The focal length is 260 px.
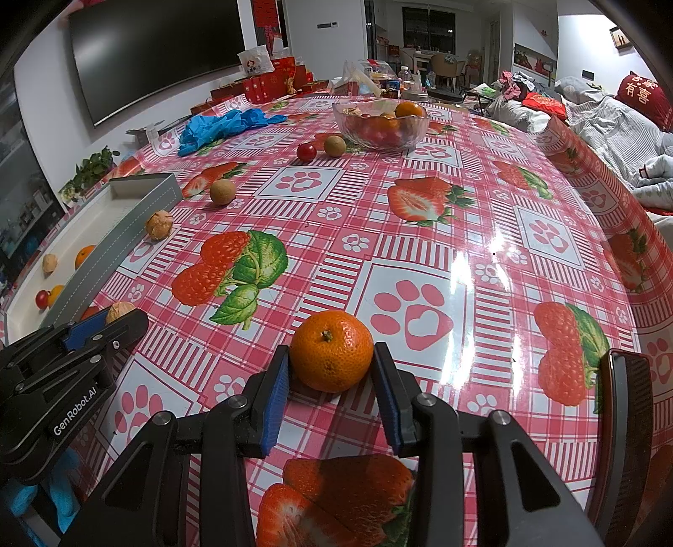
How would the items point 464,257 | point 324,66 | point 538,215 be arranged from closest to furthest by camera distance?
point 464,257, point 538,215, point 324,66

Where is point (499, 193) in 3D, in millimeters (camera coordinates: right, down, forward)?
(178, -99, 216)

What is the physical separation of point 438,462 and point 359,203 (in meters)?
0.20

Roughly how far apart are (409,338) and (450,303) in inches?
1.42

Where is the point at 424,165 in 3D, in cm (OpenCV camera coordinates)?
(10.7, -13.8, 25.4)

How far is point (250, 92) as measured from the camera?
1.53 metres

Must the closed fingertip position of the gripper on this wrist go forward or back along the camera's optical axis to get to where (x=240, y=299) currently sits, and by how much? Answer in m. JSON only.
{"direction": "forward", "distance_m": 0.028}

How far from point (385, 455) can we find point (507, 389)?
7.3 cm

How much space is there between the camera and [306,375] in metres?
0.11

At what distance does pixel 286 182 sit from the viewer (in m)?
0.25

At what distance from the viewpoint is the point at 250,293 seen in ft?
0.52

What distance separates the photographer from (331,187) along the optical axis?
231mm

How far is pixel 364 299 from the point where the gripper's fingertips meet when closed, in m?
0.04

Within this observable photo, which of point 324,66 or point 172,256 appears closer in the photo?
point 172,256

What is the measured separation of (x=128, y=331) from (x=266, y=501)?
127 mm

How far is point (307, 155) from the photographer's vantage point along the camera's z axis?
0.27m

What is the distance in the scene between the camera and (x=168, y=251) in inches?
7.80

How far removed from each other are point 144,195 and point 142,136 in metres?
1.77

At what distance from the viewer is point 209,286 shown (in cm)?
16.7

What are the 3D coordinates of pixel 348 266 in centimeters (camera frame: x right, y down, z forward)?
(1.2, -1.4, 16.8)

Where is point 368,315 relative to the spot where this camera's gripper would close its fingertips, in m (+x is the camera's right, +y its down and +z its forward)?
(0.021, -0.021, 0.014)

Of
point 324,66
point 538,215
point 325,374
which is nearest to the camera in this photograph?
point 325,374

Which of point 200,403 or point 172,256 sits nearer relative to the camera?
point 200,403

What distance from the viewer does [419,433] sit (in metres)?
0.07

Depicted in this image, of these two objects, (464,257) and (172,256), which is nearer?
(464,257)

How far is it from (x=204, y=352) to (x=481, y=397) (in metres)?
0.15

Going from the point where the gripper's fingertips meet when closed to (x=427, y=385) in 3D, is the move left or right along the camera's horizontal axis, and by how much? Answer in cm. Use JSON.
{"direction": "right", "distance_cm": 4.7}
